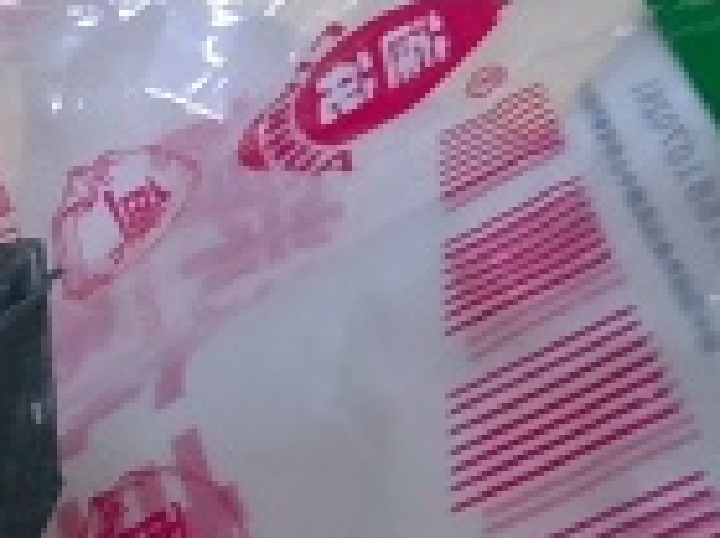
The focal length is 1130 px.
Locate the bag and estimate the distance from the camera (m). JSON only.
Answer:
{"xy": [489, 375], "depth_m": 0.093}

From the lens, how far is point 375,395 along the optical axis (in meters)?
0.10

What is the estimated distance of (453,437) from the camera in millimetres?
93

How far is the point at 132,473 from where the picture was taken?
10.6 centimetres

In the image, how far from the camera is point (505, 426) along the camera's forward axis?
0.298 feet

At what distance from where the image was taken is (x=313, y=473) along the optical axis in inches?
3.88

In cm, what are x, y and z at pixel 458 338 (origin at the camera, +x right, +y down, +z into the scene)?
(0.8, 0.6, 9.5)

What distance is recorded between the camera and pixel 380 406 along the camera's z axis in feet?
0.32

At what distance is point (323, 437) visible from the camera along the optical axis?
0.324ft

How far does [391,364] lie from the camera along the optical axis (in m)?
0.10
